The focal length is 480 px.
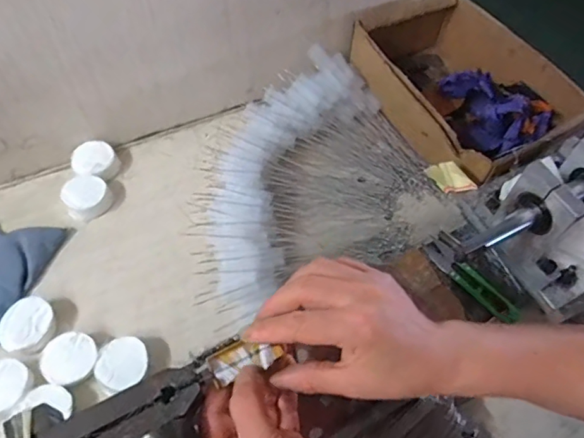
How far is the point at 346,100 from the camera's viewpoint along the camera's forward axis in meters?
0.626

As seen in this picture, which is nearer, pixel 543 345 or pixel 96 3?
pixel 543 345

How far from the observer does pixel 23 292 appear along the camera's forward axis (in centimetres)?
50.9

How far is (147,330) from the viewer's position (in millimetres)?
504

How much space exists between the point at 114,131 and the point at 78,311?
8.85 inches

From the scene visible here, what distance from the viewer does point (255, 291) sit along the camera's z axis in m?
0.486

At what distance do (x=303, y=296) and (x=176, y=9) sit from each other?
0.370 m

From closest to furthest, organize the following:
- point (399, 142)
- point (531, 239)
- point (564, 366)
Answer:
1. point (564, 366)
2. point (531, 239)
3. point (399, 142)

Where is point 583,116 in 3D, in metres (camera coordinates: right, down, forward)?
(0.346, -0.122, 0.551)

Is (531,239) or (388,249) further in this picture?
(388,249)

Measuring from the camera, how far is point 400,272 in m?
0.486

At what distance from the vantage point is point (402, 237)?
566 mm

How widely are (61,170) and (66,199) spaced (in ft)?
0.224

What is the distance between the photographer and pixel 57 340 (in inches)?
18.48

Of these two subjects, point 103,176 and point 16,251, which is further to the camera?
point 103,176

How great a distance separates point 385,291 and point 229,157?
288 millimetres

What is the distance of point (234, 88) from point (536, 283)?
1.425 ft

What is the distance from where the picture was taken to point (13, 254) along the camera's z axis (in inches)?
20.49

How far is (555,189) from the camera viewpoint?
0.393 metres

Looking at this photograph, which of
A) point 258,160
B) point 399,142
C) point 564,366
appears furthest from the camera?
point 399,142

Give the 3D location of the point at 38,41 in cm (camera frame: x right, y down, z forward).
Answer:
(-24.7, -17.5, 49.2)

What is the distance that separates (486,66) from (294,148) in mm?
343

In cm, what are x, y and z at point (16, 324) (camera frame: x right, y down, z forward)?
(-25.7, 9.9, 47.4)
